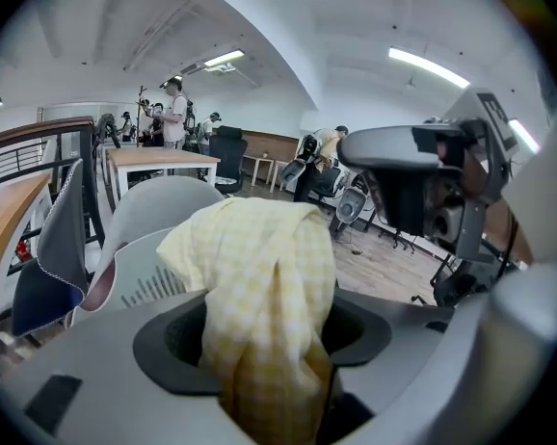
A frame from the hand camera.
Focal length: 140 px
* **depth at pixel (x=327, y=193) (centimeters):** 274
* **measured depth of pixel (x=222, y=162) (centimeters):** 158
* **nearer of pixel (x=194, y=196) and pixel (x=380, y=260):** pixel (x=194, y=196)
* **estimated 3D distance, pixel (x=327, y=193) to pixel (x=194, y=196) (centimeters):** 273
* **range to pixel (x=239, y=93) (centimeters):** 314
